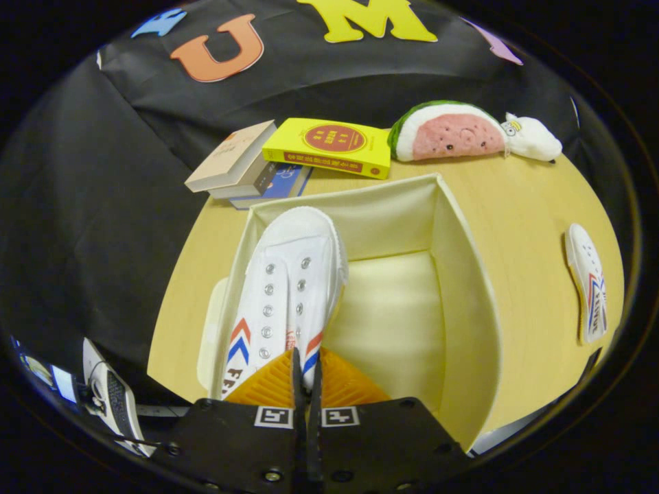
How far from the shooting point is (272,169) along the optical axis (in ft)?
1.471

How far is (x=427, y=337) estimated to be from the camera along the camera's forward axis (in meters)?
0.229

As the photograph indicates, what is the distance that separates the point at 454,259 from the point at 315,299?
0.440 ft

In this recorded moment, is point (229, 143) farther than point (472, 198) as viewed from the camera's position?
Yes

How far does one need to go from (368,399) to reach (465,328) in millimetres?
123

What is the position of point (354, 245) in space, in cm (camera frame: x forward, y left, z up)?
(28.2, -3.2, 0.2)

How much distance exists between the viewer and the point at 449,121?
328mm

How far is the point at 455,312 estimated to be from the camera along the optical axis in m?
0.185

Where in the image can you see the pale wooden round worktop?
(526, 199)

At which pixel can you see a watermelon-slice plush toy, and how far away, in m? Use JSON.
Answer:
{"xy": [450, 130], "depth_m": 0.340}

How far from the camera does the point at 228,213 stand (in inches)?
20.26

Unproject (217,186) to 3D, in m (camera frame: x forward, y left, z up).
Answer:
(0.420, 0.239, 0.153)

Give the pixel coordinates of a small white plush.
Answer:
[529,137]

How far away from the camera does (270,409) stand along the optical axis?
0.198 feet

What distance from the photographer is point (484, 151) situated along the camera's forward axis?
1.209ft

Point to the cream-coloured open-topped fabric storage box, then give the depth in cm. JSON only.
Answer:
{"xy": [471, 302], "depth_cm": 14.1}

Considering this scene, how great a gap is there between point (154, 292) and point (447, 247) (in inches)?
39.08

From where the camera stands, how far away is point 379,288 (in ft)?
0.954

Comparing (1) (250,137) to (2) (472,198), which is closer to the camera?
(2) (472,198)

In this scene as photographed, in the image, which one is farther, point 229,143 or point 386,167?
point 229,143

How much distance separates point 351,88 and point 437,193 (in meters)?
0.608
